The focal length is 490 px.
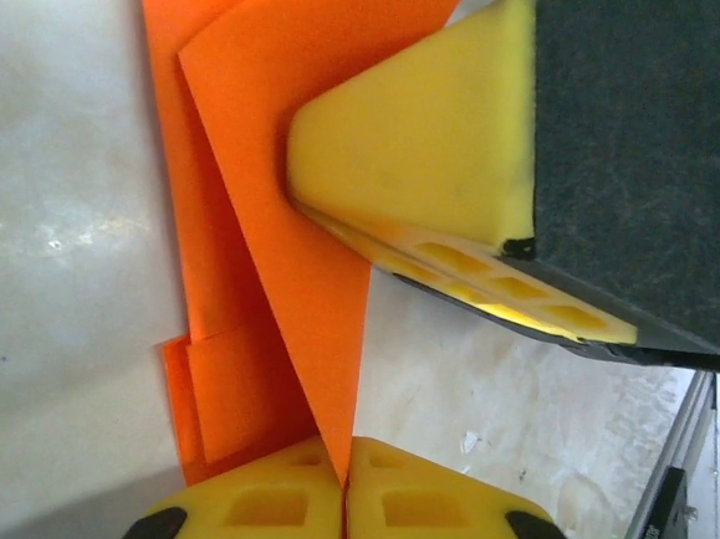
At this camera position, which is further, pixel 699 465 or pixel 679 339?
pixel 699 465

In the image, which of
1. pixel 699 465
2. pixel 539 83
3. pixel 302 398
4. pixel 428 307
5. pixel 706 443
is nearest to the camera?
pixel 539 83

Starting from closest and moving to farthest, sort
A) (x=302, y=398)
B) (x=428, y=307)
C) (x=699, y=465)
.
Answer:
(x=302, y=398)
(x=428, y=307)
(x=699, y=465)

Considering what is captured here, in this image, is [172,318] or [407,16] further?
[407,16]

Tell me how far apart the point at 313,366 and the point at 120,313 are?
0.04 m

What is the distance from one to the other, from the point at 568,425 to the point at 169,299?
0.19m

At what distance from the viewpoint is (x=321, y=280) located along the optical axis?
91mm

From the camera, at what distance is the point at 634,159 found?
6.5 cm

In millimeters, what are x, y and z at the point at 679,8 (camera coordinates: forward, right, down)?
(67, 43, -35)

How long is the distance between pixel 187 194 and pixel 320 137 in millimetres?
22

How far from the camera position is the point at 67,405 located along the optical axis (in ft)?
0.21

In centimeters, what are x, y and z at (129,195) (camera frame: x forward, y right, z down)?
(6.9, -3.3, -1.1)

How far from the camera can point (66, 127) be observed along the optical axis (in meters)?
0.06

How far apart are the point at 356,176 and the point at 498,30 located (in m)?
0.03

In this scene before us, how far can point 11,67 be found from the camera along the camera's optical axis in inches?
2.27

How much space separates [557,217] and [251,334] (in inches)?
2.04

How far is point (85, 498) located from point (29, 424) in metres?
0.01

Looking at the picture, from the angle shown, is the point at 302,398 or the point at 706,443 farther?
the point at 706,443

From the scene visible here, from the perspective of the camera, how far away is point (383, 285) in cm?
11.1

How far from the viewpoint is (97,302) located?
65mm

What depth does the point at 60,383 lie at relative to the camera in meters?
0.06

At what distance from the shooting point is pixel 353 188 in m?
0.07

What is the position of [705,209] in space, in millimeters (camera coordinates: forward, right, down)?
(67, 46, -8)
